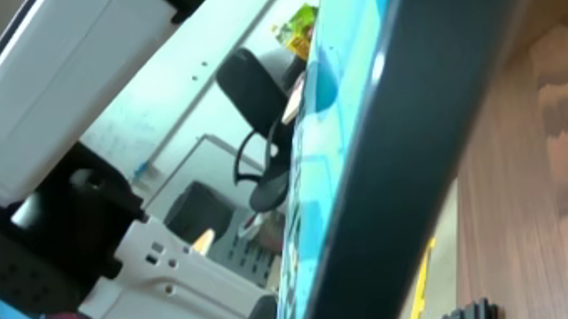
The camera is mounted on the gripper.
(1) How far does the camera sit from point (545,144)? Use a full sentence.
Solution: The camera is separated from point (545,144) by 0.61 metres.
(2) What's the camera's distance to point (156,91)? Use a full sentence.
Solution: The distance from the camera to point (156,91) is 3.07 metres.
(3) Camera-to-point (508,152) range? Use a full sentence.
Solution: As far as I can tell, point (508,152) is 0.66 metres from the camera.
